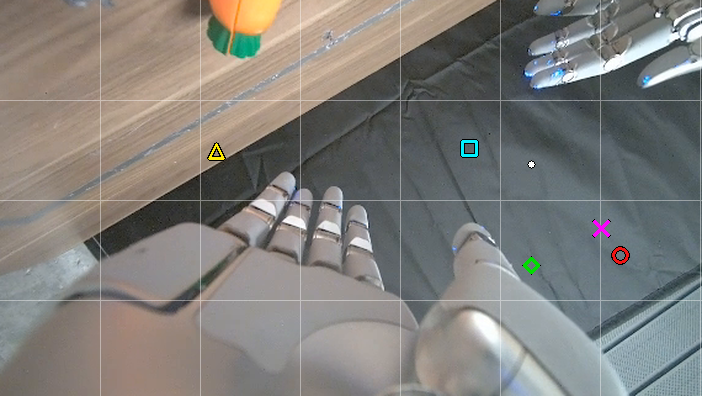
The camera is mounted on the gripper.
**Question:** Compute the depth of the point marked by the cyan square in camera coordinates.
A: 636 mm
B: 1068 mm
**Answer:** A

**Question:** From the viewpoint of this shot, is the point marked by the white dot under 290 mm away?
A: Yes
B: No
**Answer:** B

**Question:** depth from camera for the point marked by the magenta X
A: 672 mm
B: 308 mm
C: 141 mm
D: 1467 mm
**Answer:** A

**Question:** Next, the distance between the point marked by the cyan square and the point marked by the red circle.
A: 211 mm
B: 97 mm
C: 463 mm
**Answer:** C

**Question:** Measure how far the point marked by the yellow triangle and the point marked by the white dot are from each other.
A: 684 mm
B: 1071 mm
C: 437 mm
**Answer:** A

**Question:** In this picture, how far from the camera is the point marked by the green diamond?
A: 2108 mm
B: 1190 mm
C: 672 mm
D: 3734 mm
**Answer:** C

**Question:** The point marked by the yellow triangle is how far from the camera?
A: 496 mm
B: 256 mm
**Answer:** A

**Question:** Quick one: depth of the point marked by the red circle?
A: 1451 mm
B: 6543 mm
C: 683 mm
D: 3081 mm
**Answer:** C

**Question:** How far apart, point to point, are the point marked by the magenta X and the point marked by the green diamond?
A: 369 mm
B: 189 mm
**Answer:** B

